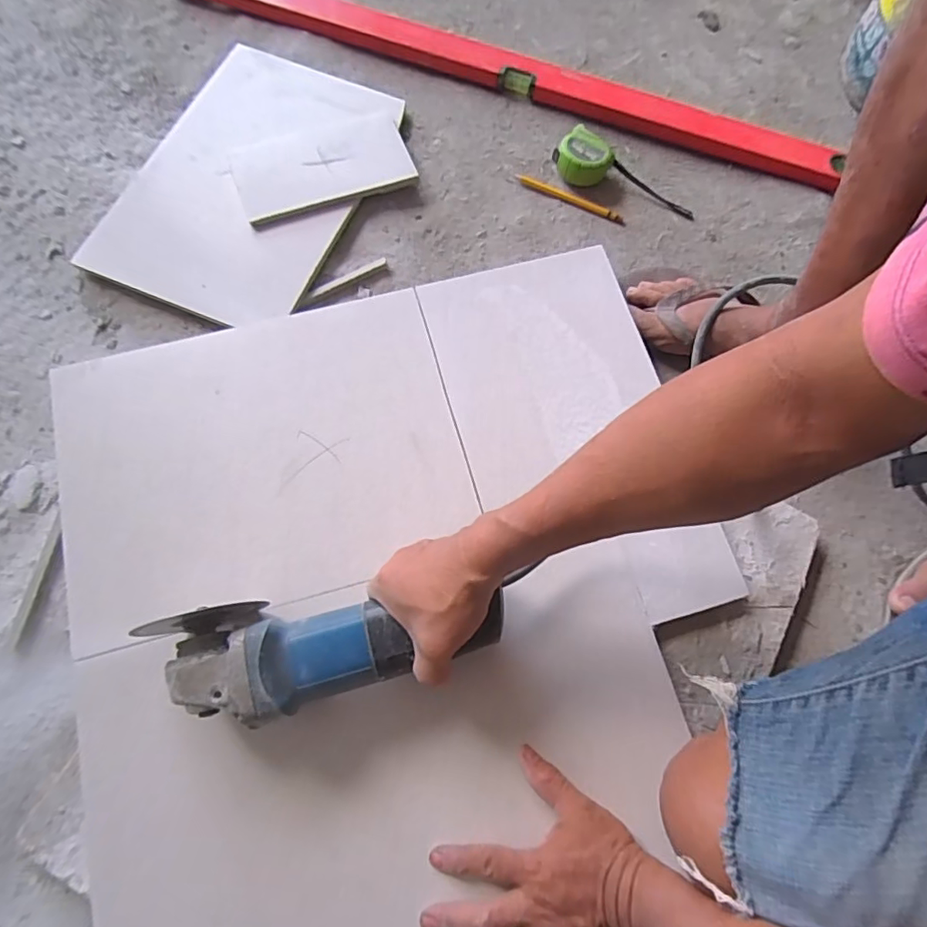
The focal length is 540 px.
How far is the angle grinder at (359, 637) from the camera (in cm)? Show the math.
Endpoints: (128, 632), (526, 575)
True size ≈ 31.8 cm
Size in pixels = sqrt((526 - 128)^2 + (632 - 575)^2) = 402 px
Depth = focal length * true size / size in pixels = 540 * 31.8 / 402 = 42.7 cm
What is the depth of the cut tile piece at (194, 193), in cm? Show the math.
Endpoints: (309, 68), (168, 305)
True size ≈ 32.4 cm
Size in pixels = sqrt((309 - 168)^2 + (305 - 68)^2) = 276 px
Depth = focal length * true size / size in pixels = 540 * 32.4 / 276 = 63.4 cm
